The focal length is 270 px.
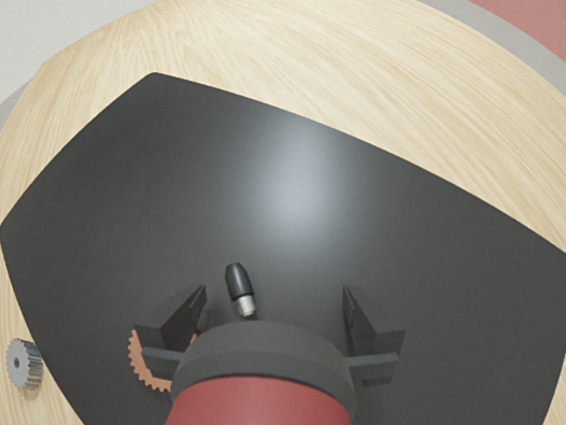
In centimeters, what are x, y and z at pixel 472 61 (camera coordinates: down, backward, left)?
(-26.0, -33.6, -33.4)

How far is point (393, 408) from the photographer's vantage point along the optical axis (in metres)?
0.14

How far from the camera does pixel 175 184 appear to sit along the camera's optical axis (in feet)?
0.80

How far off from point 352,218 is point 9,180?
541 millimetres

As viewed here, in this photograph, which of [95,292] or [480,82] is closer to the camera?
[95,292]

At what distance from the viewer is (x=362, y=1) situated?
0.49m

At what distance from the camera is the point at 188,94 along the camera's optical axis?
320 millimetres

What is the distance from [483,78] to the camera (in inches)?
12.19

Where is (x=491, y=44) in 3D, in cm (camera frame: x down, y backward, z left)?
(-36.5, -38.4, -46.2)

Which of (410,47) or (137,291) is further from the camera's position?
(410,47)

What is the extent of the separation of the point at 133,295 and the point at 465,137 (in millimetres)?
364

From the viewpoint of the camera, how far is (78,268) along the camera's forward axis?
8.04 inches

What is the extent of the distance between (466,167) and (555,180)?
150mm

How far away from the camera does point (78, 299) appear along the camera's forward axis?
188mm

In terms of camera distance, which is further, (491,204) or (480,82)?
(480,82)

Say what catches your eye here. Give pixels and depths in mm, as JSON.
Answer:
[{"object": "gear", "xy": [29, 362], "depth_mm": 138}, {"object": "plug", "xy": [240, 289], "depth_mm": 172}]

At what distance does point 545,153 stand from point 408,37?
30.8cm

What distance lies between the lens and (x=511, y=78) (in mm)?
315
